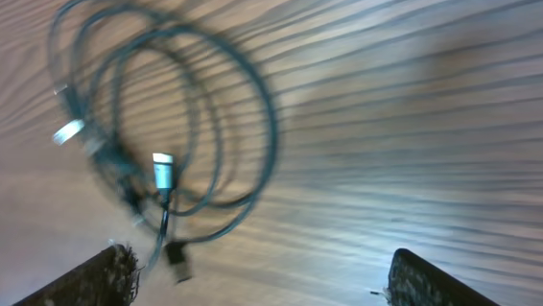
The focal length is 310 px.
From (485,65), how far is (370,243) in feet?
0.36

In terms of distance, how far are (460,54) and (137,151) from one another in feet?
0.73

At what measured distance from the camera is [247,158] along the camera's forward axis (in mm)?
202

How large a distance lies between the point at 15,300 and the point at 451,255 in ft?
2.07

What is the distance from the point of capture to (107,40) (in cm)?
22.1

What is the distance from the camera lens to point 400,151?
0.525 feet

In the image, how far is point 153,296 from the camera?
12.12 inches

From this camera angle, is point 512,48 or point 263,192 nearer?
point 512,48

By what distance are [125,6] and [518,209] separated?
0.25 m

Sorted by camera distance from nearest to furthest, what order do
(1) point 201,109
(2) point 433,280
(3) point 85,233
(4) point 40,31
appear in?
(2) point 433,280 < (1) point 201,109 < (4) point 40,31 < (3) point 85,233

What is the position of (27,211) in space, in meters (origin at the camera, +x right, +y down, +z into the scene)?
(-0.297, 0.071, 0.369)

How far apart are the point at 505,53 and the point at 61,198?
1.254 ft

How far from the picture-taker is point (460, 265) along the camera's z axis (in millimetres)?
166

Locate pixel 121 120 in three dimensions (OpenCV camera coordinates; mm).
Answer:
(-119, -26, 243)

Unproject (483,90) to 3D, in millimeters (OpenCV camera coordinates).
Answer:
(93, -27, 137)

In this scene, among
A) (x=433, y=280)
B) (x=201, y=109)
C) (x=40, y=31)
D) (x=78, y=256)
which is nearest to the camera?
(x=433, y=280)

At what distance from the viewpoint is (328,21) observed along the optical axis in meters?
0.15

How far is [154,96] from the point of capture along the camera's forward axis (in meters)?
0.22

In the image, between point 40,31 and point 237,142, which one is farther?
point 40,31

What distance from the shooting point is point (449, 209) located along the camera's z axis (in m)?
0.16

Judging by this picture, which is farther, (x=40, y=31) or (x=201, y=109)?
(x=40, y=31)

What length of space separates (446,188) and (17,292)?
0.61m

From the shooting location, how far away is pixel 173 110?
0.710ft
